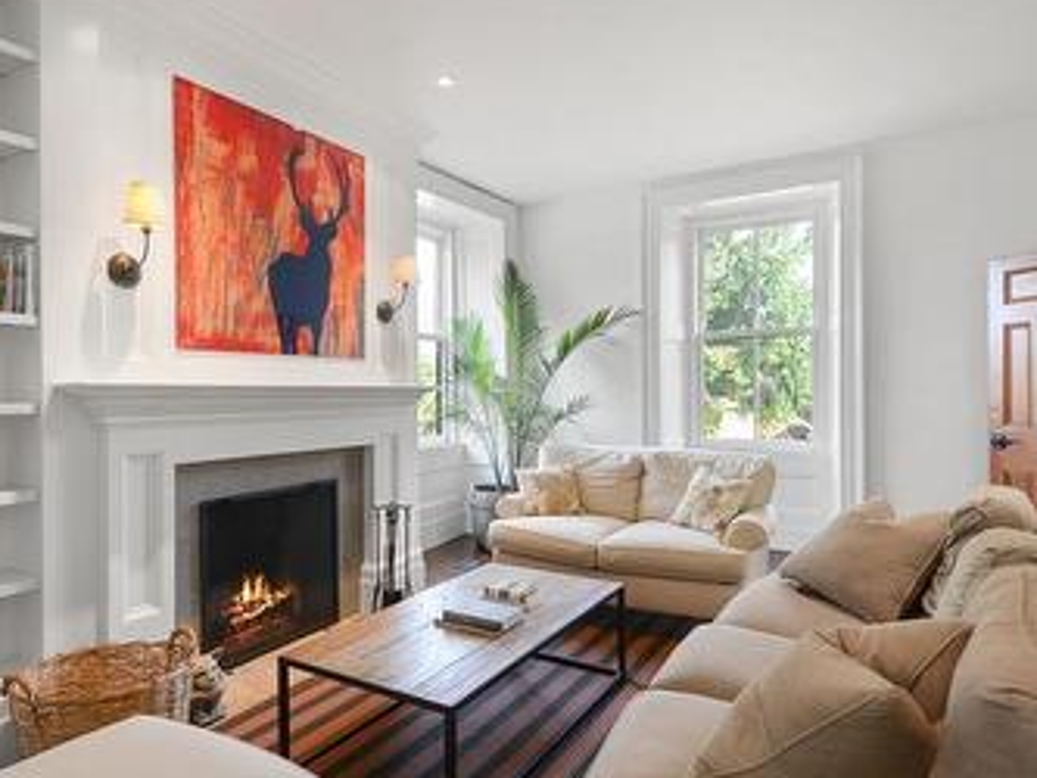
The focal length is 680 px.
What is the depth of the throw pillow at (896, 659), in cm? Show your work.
Edge pixels: (817, 634), (971, 633)
Actual span: about 26.6 cm
Span in the image = sqrt((971 - 817)^2 + (634 - 633)^2) = 154 px
Depth = focal length * actual span / span in the image = 680 * 26.6 / 154 = 117.5 cm
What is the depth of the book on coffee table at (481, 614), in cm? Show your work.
Edge pixels: (441, 607), (521, 621)
Actual span: about 25.7 cm
Span in the image = sqrt((521 - 441)^2 + (621 - 607)^2) = 81 px
Depth = focal length * actual span / span in the image = 680 * 25.7 / 81 = 215.8 cm
